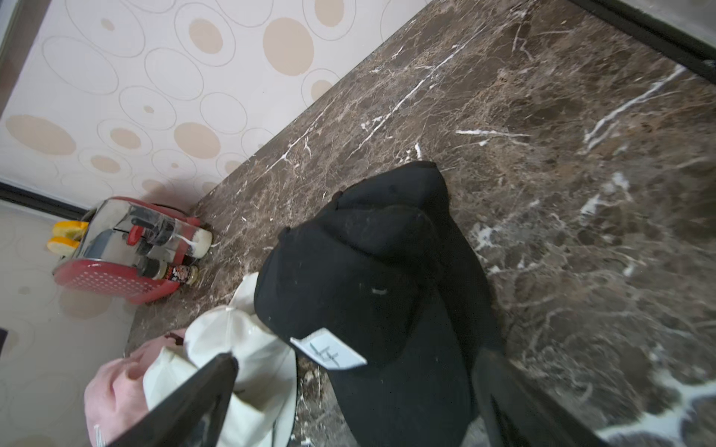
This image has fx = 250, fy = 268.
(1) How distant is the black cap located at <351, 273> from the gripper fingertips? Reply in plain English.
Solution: Distance from the claw tips to the black cap located at <351, 273> is estimated at 0.080 metres.
